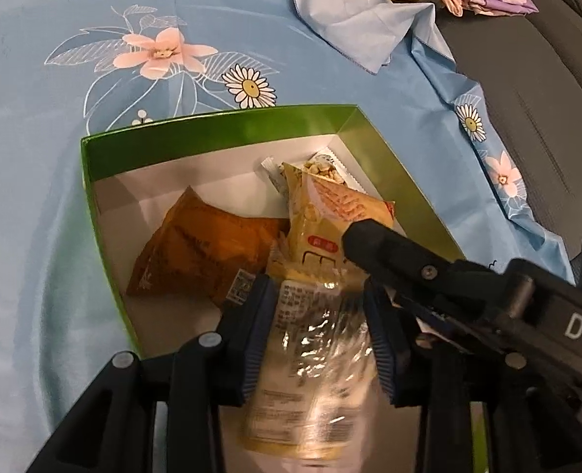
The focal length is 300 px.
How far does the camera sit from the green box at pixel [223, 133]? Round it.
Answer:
Its depth is about 17 centimetres.
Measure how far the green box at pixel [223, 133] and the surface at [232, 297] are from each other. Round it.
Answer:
Best guess: 10 centimetres.
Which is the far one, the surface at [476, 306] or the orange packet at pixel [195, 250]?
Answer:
Looks like the orange packet at pixel [195, 250].
